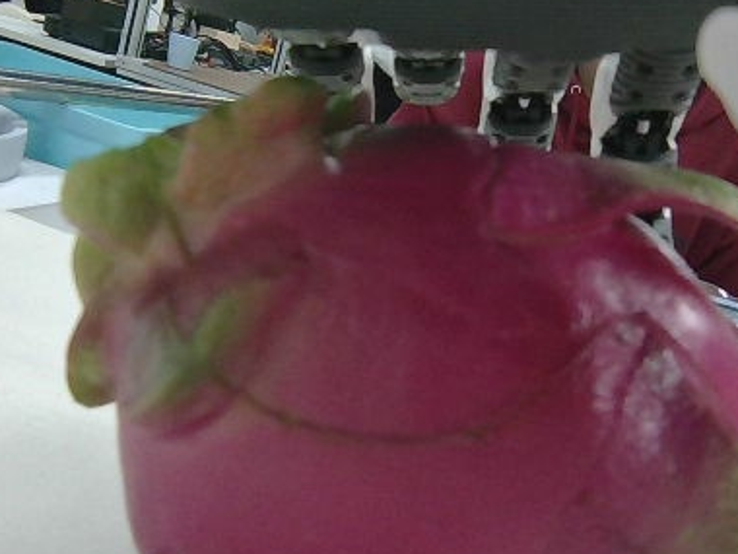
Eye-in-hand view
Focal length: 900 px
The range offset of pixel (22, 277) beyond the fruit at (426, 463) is 240 mm.
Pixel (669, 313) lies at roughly 104 mm from the camera.
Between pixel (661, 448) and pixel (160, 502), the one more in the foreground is pixel (661, 448).
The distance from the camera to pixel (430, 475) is 104 mm.
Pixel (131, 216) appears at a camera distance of 123 mm.
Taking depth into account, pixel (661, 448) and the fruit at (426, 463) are 27 mm apart.
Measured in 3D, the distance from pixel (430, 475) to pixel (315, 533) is 17 mm.
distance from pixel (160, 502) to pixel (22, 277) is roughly 246 mm
